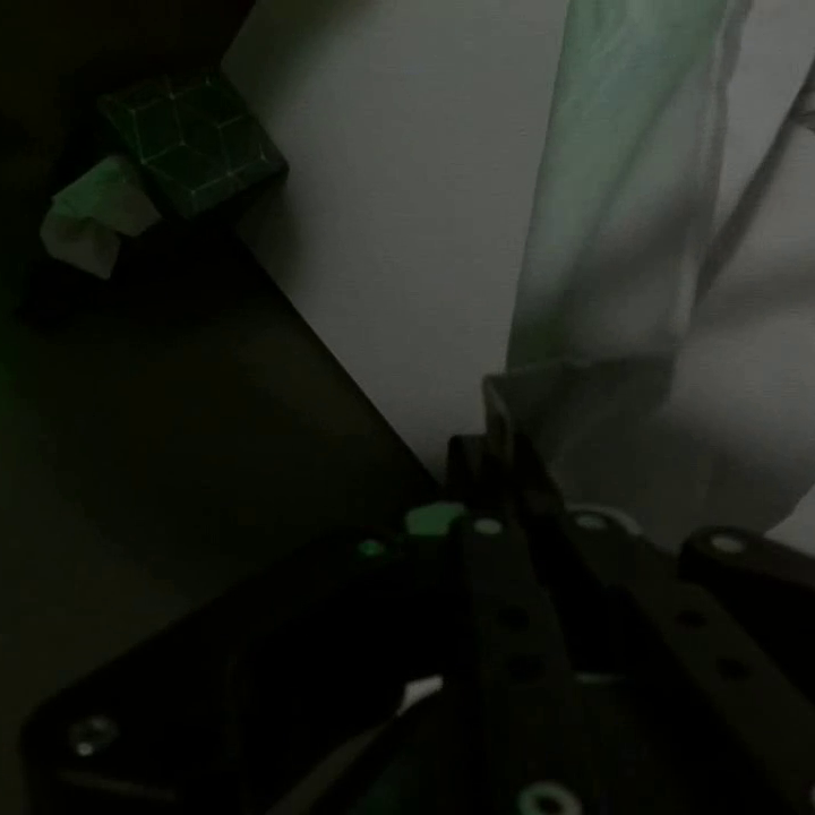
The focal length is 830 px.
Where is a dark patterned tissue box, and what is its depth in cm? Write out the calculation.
Position in the image: (185, 126)
Edges: (151, 79), (236, 197)
Span in pixels = √((236 − 151)² + (197 − 79)²) = 145 px
Actual span ≈ 11.3 cm
Depth = focal length × actual span / span in pixels = 830 × 11.3 / 145 = 64.7 cm
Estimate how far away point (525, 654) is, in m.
0.092
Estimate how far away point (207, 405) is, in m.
0.727
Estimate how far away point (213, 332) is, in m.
0.758
